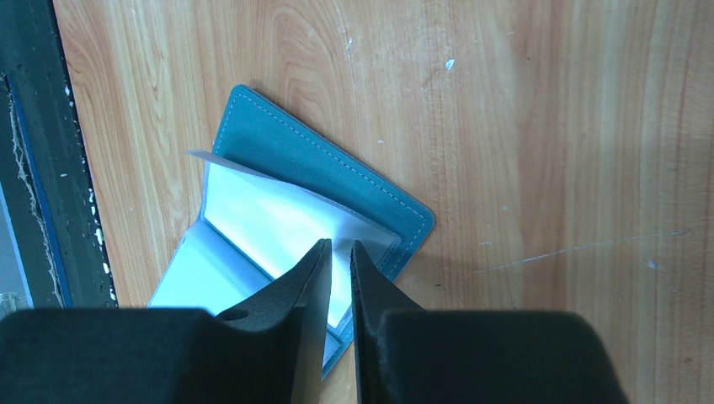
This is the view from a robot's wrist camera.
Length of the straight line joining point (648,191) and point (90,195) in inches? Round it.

12in

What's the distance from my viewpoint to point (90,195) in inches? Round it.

10in

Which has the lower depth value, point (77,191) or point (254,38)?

point (254,38)

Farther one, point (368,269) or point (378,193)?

point (378,193)

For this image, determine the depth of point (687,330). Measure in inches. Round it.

4in

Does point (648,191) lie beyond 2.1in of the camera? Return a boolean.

true

